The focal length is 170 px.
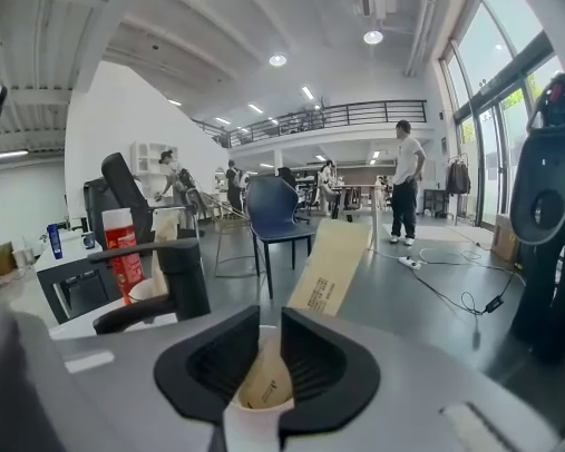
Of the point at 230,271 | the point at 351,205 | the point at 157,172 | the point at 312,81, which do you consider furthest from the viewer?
the point at 312,81

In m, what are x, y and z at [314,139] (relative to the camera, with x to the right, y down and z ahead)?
(1.137, -2.975, 5.352)

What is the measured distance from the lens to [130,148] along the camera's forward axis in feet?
7.713

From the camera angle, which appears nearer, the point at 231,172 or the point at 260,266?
the point at 260,266

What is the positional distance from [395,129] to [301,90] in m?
3.650

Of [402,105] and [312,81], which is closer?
[402,105]

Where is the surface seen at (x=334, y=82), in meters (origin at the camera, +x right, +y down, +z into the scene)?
(1.929, -5.082, 4.742)

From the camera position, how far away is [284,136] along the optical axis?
560.9 cm

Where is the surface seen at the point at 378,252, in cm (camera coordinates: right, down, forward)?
(110.5, 30.2, 178.3)

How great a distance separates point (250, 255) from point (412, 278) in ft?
5.351

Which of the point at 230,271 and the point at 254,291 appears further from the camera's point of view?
the point at 230,271

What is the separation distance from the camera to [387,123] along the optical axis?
425.4 centimetres

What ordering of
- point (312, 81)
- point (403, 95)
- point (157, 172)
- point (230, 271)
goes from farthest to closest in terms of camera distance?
1. point (312, 81)
2. point (403, 95)
3. point (157, 172)
4. point (230, 271)

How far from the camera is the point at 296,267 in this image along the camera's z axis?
1529 mm

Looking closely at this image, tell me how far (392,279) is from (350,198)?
138.2 cm

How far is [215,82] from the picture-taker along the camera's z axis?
18.111 ft

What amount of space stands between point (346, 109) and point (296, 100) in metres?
1.953

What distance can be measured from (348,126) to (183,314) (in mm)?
6096

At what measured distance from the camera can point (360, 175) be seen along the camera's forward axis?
311.40 inches

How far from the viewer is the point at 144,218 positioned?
2.583 ft

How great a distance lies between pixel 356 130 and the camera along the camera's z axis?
4.735 m

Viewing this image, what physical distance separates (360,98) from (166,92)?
800.8 centimetres

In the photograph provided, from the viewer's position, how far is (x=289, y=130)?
586.3cm
